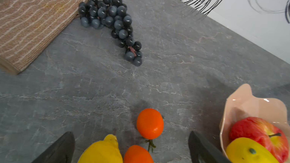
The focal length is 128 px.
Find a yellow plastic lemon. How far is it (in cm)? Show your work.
Pixel: (99, 158)
Edge pixels: (81, 155), (121, 155)
Size in pixels = 121 − 81 = 40 px
Physical size ≈ 4.6 cm
Depth = focal length × physical size / size in pixels = 128 × 4.6 / 40 = 14.7 cm
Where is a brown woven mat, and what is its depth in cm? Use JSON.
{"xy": [16, 15], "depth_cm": 22.3}
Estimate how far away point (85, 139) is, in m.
0.184
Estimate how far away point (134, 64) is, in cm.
27.2
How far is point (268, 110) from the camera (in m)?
0.276
